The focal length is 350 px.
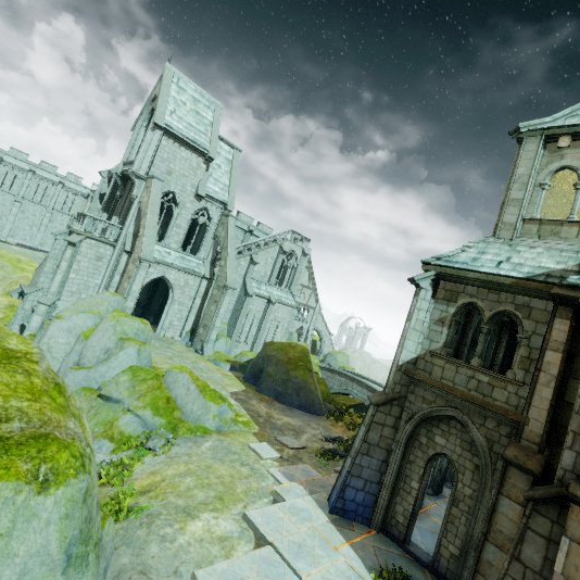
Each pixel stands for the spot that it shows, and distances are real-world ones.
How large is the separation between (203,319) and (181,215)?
892 cm

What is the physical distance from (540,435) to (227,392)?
1592cm

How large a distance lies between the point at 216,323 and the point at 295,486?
1750 centimetres

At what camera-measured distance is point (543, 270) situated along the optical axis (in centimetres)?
930

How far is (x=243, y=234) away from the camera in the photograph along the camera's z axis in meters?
37.4

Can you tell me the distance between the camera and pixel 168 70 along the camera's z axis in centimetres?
2769

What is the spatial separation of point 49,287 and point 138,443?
1742cm

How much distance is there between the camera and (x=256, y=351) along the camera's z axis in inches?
1445

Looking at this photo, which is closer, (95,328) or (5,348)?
(5,348)

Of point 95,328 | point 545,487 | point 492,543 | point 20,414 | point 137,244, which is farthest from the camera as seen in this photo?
point 137,244

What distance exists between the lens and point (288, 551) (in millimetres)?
8859

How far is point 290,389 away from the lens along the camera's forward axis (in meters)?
22.5

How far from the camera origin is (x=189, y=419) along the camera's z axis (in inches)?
610

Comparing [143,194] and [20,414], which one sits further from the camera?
[143,194]

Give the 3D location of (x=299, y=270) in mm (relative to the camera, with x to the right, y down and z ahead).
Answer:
(1125, -2272, 39959)

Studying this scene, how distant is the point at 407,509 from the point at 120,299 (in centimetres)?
1954

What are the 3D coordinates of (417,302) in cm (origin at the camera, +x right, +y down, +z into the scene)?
(421, 39, 1129)

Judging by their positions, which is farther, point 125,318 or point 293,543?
point 125,318

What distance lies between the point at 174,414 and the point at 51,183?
5276 centimetres

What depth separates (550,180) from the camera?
10772 millimetres

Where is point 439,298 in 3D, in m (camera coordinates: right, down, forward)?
(4.90, 0.25, 11.17)

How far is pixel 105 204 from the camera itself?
104 feet

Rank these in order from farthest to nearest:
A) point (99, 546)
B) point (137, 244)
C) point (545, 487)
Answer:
1. point (137, 244)
2. point (545, 487)
3. point (99, 546)
